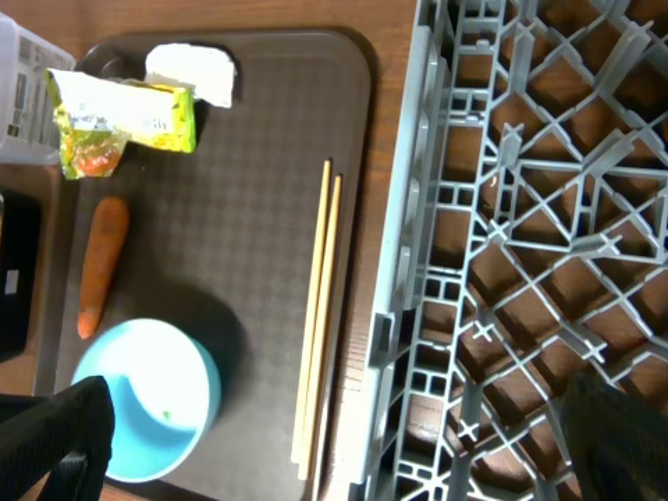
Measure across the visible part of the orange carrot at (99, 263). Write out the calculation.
Actual size ≈ 13.4 cm
Endpoints: (82, 336), (116, 197)
Size in the image = √((116 - 82)² + (336 - 197)²) = 143 px
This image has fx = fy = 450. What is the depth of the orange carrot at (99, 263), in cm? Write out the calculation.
Distance from the camera = focal length × actual size / size in the image = 450 × 13.4 / 143 = 42.2 cm
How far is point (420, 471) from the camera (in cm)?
32.0
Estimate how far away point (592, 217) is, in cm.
29.1
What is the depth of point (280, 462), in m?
0.364
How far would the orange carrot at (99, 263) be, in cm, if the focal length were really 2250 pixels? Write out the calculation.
Distance from the camera = focal length × actual size / size in the image = 2250 × 13.4 / 143 = 210.8 cm
